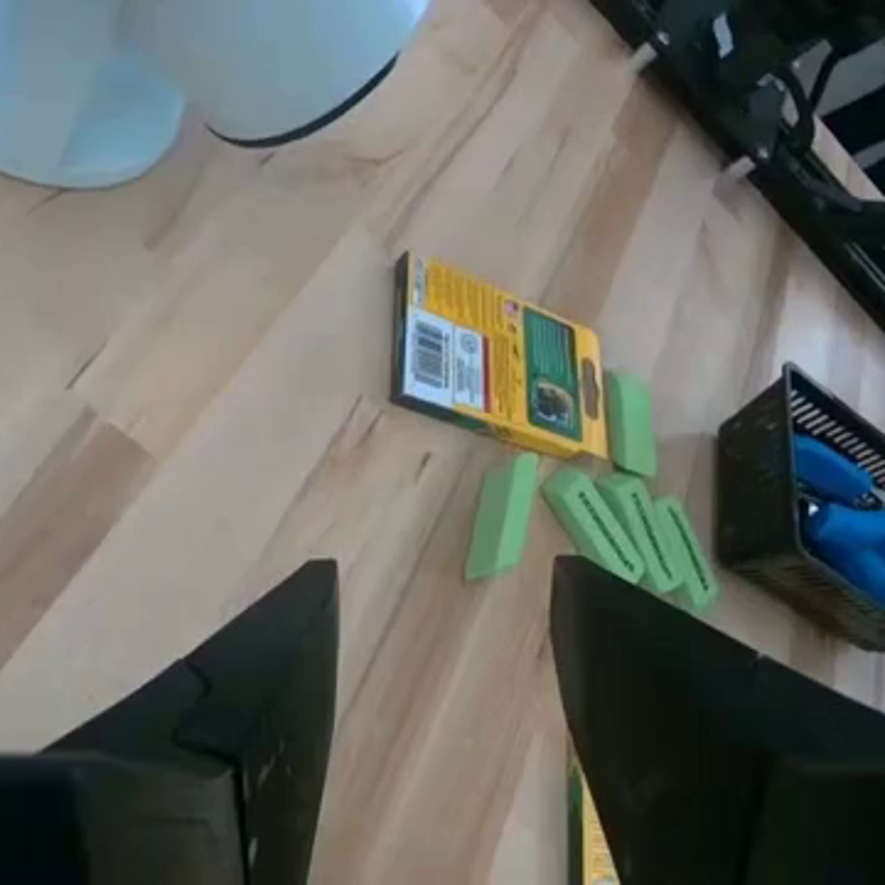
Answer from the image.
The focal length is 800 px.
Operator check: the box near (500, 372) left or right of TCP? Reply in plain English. Aligning the TCP with the box near (500, 372) requires a shift to the right.
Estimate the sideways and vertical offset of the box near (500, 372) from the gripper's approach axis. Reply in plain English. To center the box near (500, 372) on the tool axis, the gripper moves 4.2 cm right and 3.3 cm down.
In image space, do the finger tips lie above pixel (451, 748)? Yes.
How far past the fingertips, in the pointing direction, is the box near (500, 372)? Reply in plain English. The axial distance from the jaws to the box near (500, 372) is 24.9 cm.
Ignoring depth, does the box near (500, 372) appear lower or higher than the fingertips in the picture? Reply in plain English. The box near (500, 372) is higher in the picture.
